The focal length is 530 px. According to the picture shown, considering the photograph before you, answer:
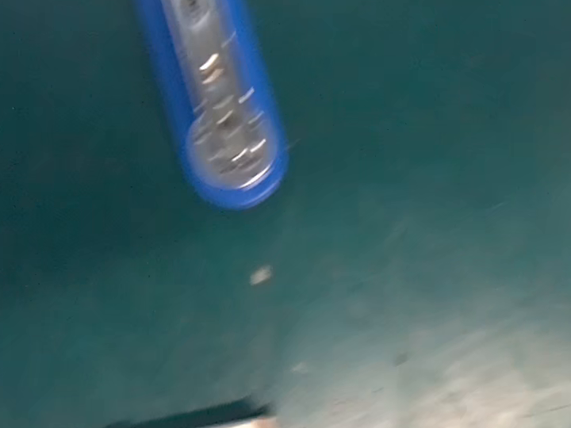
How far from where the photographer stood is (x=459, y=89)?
223mm

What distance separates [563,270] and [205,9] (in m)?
0.18

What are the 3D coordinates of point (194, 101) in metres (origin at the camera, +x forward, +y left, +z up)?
(0.189, 0.027, 0.033)

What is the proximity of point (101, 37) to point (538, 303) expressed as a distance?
0.666ft

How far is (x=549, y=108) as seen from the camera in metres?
0.23

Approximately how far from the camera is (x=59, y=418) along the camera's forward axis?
21.3cm

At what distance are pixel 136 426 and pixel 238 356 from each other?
0.145ft

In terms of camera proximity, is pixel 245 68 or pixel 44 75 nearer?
pixel 245 68

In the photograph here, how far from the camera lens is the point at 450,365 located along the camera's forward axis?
0.22 metres

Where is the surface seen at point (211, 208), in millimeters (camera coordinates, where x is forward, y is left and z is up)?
(217, 26, 1)

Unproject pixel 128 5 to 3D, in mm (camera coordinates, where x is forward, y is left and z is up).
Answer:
(217, 53, 69)

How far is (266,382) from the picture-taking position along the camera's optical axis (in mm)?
217

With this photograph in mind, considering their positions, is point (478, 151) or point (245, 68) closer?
point (245, 68)

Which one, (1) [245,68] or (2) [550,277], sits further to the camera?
(2) [550,277]

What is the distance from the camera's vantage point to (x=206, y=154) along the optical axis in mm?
187

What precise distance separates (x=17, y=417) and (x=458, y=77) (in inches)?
8.25

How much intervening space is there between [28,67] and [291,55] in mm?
91

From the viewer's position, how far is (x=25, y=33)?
0.707 feet

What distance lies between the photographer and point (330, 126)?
0.22m

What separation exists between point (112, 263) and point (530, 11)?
7.80 inches

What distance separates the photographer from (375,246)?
0.723 feet
